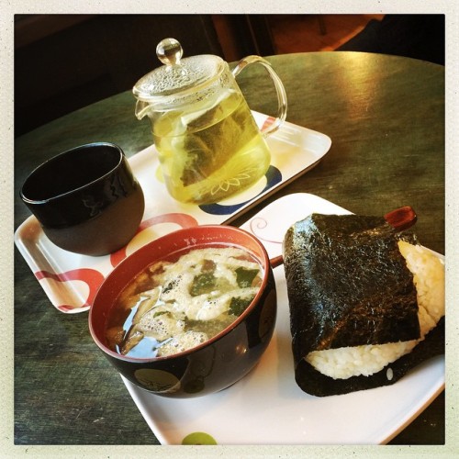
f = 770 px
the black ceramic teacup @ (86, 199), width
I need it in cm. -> 9.0 cm
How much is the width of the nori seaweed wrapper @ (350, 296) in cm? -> 7.4 cm
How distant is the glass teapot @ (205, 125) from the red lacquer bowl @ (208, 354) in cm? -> 24.3 cm
